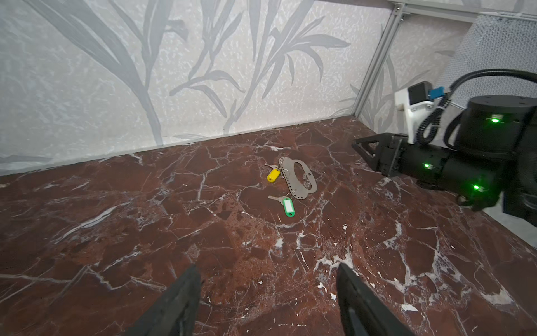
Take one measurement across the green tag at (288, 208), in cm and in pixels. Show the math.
Actual span ~ 4.5 cm
Endpoints: (286, 197), (291, 216)
Apparent span = sqrt((291 - 286)**2 + (216 - 197)**2) = 20 px
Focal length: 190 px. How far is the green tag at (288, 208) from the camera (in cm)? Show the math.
Distance = focal length * actual span / apparent span = 190 * 4.5 / 20 = 42.8 cm
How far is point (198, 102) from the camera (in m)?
0.554
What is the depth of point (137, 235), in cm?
36.3
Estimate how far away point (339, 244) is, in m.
0.394
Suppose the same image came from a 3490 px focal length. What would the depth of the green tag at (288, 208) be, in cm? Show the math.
Distance = focal length * actual span / apparent span = 3490 * 4.5 / 20 = 785.2 cm
